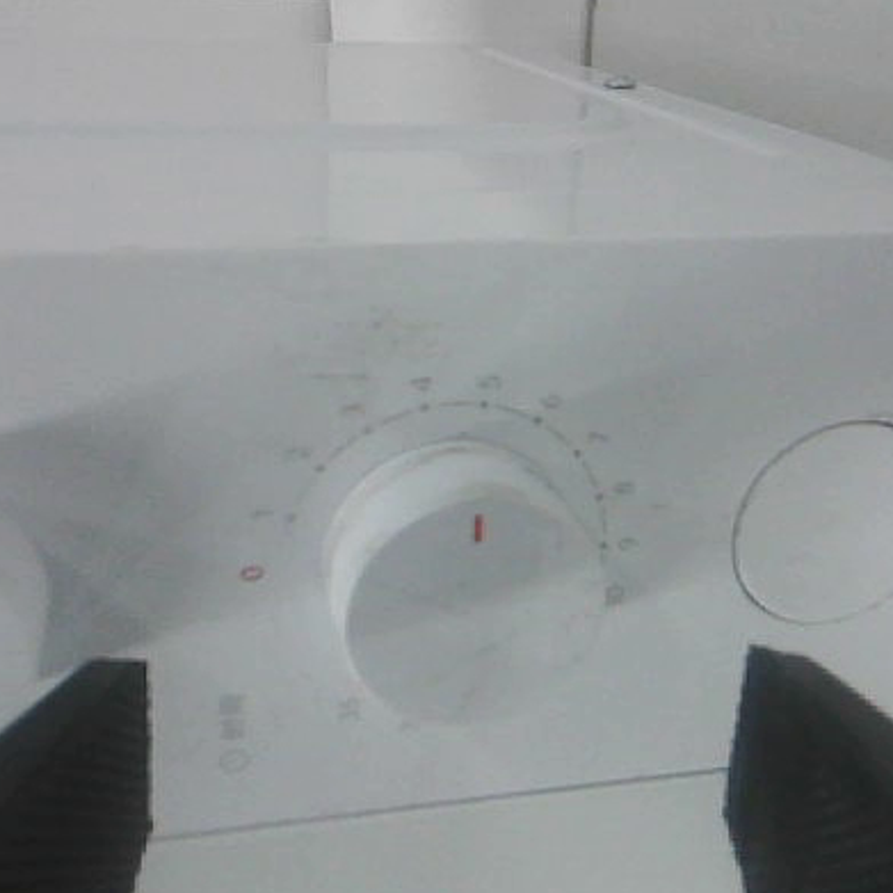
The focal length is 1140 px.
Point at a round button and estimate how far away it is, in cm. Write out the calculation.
Pixel: (467, 583)
Opposite edges: (381, 466), (536, 698)
Size in the image = sqrt((536 - 381)**2 + (698 - 466)**2) = 279 px
Physical size ~ 3.9 cm
Distance from the camera = focal length * physical size / size in the image = 1140 * 3.9 / 279 = 15.9 cm
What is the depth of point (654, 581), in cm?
17.7
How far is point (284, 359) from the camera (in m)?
0.148
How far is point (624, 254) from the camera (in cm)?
15.4
